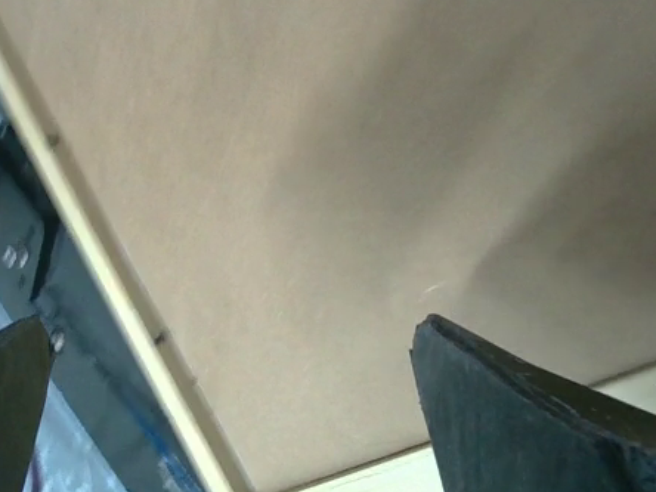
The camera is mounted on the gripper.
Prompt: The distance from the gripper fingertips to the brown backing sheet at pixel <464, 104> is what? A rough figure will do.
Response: About 9 cm

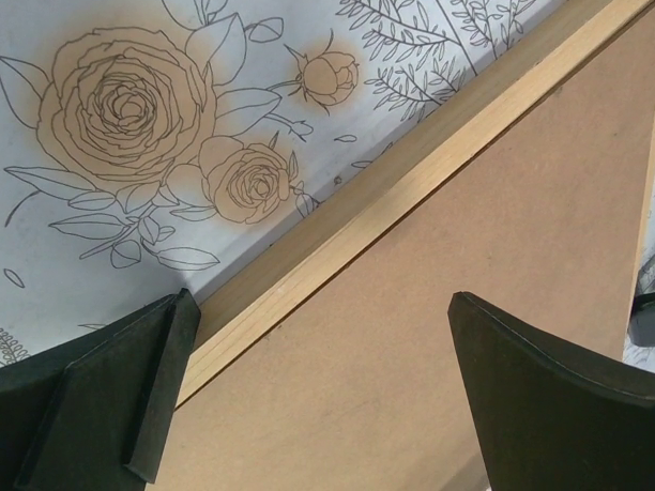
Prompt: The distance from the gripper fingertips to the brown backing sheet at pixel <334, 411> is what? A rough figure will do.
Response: About 9 cm

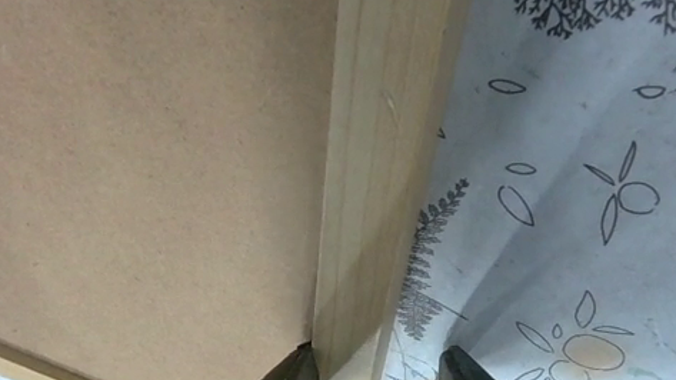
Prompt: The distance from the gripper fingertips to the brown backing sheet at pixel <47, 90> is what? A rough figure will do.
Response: About 9 cm

